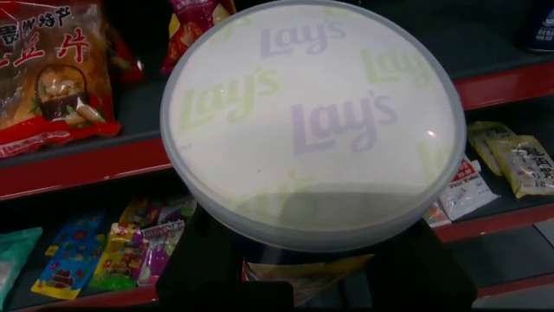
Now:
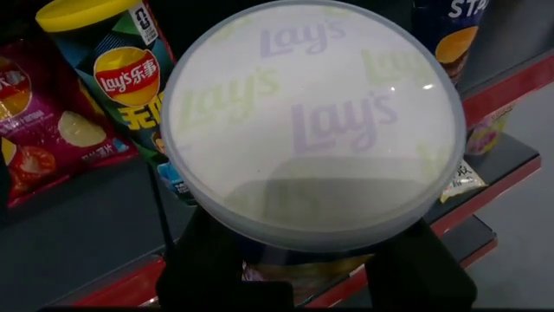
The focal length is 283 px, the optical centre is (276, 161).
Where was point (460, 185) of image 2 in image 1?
[543, 187]
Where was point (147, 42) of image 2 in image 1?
out of view
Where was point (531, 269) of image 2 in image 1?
out of view
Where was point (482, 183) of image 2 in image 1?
out of view
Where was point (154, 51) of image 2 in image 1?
out of view
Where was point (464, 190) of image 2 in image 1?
[548, 192]
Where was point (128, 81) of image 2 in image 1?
out of view
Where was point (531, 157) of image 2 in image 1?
out of view
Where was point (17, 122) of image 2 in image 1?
[190, 2]
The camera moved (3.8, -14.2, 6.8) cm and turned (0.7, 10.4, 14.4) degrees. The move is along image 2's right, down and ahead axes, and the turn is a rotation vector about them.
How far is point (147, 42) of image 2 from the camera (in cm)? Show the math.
In image 1: out of view, so can't triangulate
Estimated depth ≈ 19.7 cm
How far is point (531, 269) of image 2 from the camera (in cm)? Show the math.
In image 1: out of view, so can't triangulate
Estimated depth ≈ 108.0 cm
